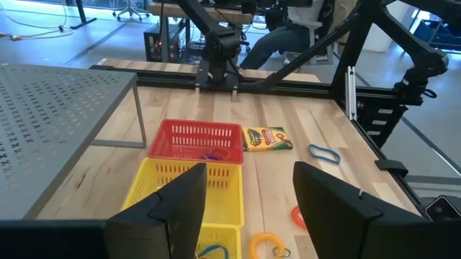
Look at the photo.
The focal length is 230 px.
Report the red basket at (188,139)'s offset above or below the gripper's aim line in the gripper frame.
Down by 121 mm.
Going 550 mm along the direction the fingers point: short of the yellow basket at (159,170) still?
No.
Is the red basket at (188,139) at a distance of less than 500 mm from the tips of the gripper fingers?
Yes.
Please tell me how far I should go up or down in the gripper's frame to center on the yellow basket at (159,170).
Down by 129 mm.
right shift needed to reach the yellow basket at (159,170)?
No.
